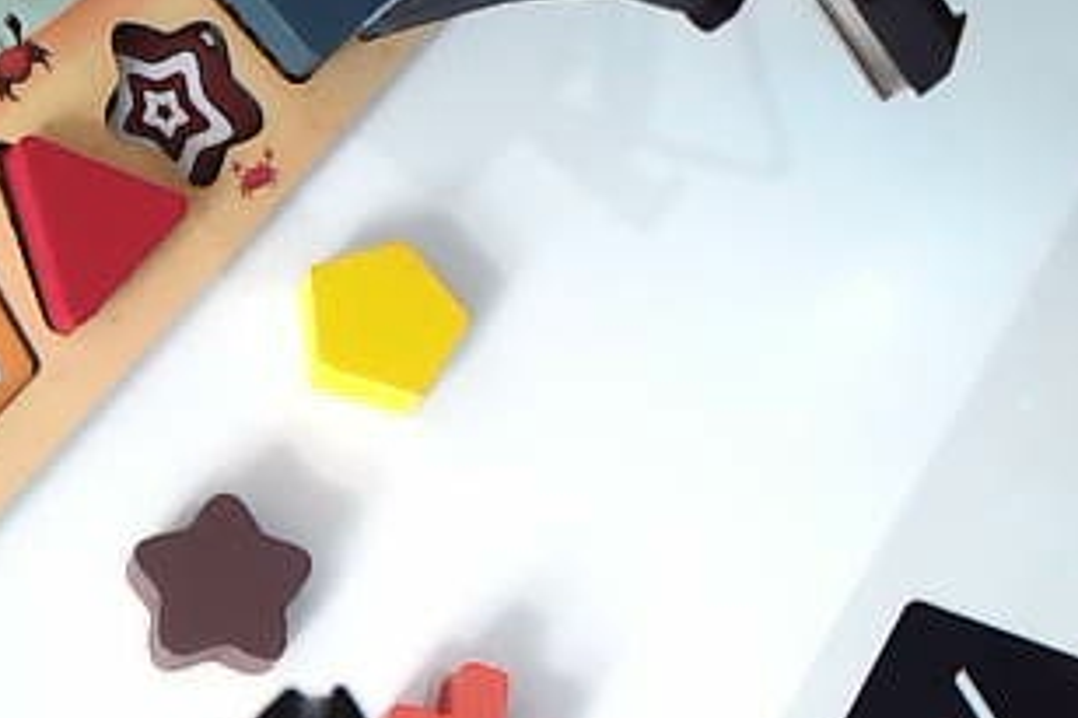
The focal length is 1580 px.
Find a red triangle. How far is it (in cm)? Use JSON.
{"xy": [92, 222], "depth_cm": 29.8}
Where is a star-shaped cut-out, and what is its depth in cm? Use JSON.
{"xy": [215, 583], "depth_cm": 29.2}
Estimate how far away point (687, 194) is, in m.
0.369
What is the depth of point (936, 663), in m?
0.397
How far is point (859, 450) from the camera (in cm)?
36.4
